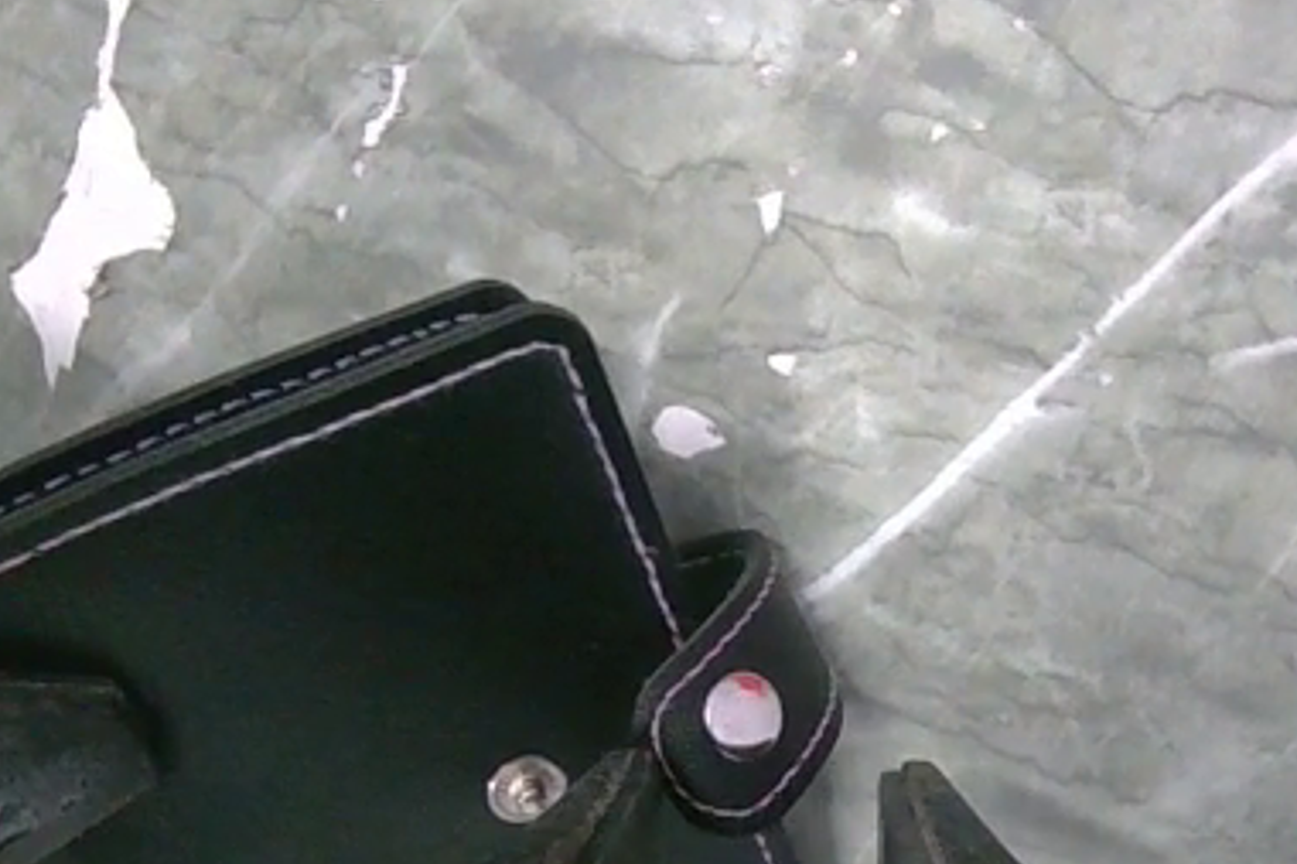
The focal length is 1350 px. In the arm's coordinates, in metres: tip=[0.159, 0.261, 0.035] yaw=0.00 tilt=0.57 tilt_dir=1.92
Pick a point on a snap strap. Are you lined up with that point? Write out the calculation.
Snap strap: at (728, 715)
Spot straight below the gripper: (804, 749)
Gap right in the image ≈ -0.008 m
Gap up in the image ≈ 0.006 m
Image right, in the arm's axes = (cos(yaw), sin(yaw)) = (cos(0.00), sin(0.00)) = (1.000, 0.000)
Image up, in the arm's axes = (-sin(yaw), cos(yaw)) = (0.000, 1.000)
Move = gap right × image right + gap up × image up = -0.008 × (1.000, 0.000) + 0.006 × (0.000, 1.000) = (-0.008, 0.006) m
Goal = tip + move = (0.159, 0.261) + (-0.008, 0.006) = (0.151, 0.267) m
Length of the move = √((-0.008)² + 0.006²) = 0.010 m
Lined up (within 0.02 m)? 0.010 < 0.02, so yes
